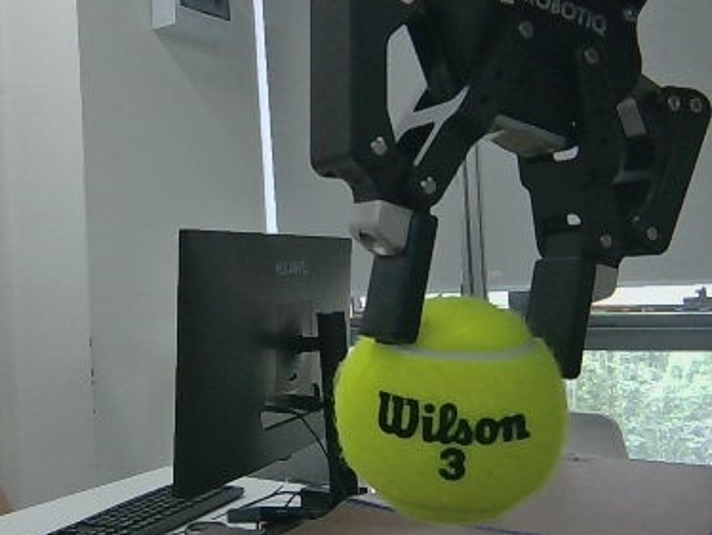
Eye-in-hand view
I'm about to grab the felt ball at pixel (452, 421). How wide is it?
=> 66 mm or so.
